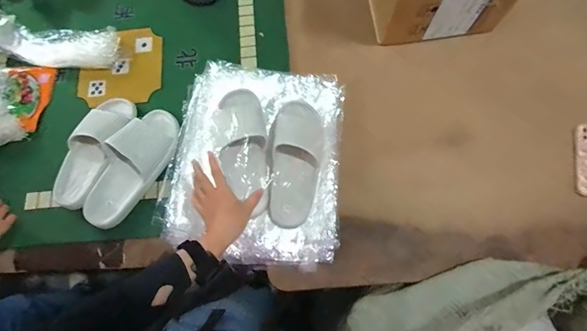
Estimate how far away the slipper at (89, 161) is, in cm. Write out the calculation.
Edge pixels: (123, 98), (58, 206)
Physical size across the view ≈ 28.5 cm
Size in the image = sqrt((123 - 58)^2 + (206 - 98)^2) = 126 px
Focal length ≈ 320 px
Distance = focal length * physical size / size in the image = 320 * 28.5 / 126 = 72.4 cm
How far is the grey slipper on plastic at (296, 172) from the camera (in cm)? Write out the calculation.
Edge pixels: (300, 102), (293, 228)
Physical size across the view ≈ 26.5 cm
Size in the image = sqrt((300 - 293)^2 + (228 - 102)^2) = 126 px
Distance = focal length * physical size / size in the image = 320 * 26.5 / 126 = 67.3 cm
